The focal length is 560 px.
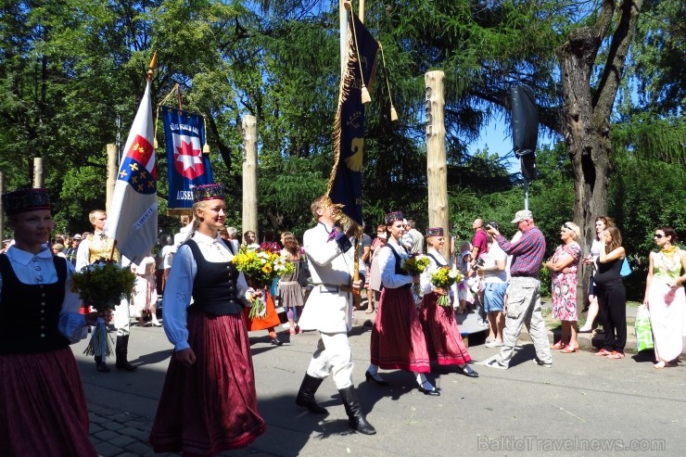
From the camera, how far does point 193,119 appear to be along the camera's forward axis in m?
8.41

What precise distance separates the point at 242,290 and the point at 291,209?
14.8 m

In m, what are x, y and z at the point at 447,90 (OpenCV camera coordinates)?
(2.97, -3.94, 16.03)

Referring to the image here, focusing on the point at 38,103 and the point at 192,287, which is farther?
the point at 38,103

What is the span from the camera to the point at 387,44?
15875mm

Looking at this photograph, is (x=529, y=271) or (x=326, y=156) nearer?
(x=529, y=271)

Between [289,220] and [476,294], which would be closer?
[476,294]

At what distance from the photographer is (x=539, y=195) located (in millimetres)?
16141

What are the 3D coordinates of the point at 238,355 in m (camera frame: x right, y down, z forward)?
(-0.72, 0.87, 3.86)

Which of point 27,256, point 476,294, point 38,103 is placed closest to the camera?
point 27,256

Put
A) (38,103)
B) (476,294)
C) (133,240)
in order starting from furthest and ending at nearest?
1. (38,103)
2. (476,294)
3. (133,240)

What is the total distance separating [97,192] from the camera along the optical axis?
1113 inches

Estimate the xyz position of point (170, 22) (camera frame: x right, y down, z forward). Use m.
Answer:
(-6.28, -7.47, 20.42)

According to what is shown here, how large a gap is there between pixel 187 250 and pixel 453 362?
377 centimetres

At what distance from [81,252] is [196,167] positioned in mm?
2131

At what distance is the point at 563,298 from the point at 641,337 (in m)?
1.06

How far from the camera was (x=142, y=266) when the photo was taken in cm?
1074

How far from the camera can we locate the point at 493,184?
17688 mm

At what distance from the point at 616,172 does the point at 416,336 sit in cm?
1032

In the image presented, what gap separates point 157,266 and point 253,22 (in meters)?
12.7

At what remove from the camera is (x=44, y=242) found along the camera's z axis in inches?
133

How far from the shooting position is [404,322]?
234 inches

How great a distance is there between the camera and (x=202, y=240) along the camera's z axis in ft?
13.0
